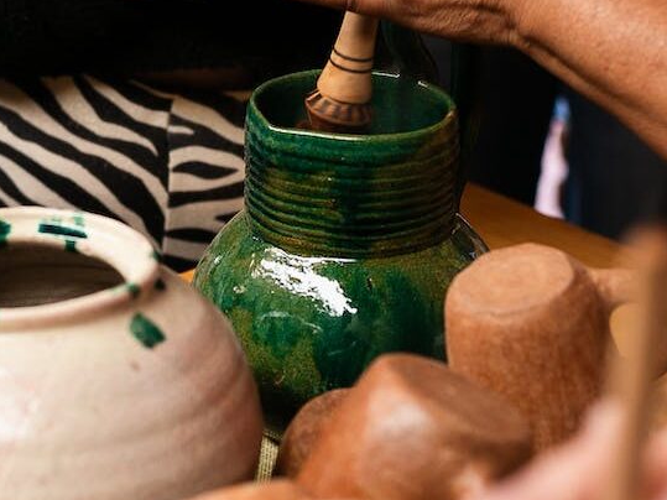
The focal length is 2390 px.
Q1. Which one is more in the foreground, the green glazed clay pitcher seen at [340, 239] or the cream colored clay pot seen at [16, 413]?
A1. The cream colored clay pot

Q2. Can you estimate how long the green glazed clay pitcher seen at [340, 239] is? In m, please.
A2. 0.21 m

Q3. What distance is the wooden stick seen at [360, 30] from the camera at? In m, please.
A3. 1.40 m

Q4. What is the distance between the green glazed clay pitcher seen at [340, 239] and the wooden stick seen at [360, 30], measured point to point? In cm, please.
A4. 14 cm

